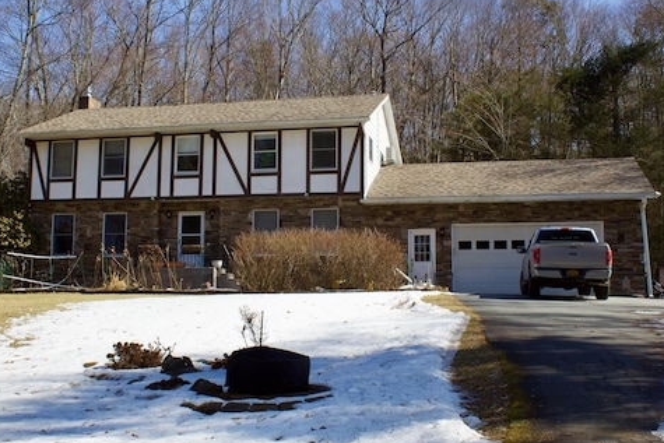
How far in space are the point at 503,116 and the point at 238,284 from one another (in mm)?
20320

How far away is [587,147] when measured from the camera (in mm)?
34537

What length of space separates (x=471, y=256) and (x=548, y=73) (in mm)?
17964

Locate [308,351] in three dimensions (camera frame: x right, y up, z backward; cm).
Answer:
(-29, -158, -873)

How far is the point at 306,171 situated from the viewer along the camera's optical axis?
24220 millimetres

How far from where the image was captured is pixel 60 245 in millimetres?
25539

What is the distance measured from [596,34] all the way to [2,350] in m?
36.3

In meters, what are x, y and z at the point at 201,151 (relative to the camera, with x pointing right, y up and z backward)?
(-4.55, 2.44, -24.91)

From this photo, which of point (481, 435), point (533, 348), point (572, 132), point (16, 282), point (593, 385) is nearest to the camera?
point (481, 435)

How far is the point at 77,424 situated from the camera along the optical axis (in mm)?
6011

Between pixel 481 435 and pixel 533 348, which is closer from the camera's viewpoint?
pixel 481 435

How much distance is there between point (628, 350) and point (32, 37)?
32.7 metres

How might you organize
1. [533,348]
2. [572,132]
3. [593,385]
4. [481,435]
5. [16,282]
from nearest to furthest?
1. [481,435]
2. [593,385]
3. [533,348]
4. [16,282]
5. [572,132]

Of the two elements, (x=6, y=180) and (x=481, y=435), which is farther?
(x=6, y=180)

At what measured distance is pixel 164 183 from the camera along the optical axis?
2487cm

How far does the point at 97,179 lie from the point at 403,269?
11.6 meters

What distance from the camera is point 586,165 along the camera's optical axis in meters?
25.6

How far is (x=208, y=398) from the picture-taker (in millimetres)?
6707

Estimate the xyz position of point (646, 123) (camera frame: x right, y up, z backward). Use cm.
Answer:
(1458, 455, -3416)

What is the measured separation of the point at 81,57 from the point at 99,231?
15764 mm

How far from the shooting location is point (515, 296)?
732 inches

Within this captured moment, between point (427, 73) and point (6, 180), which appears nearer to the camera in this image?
point (6, 180)

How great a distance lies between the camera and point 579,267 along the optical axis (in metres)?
16.5
